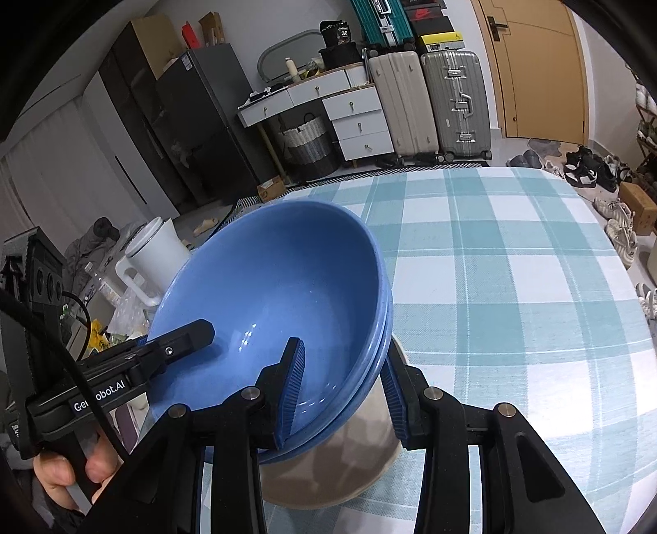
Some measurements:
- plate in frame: Yes.
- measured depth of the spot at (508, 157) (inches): 55.6
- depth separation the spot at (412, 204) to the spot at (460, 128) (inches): 35.0
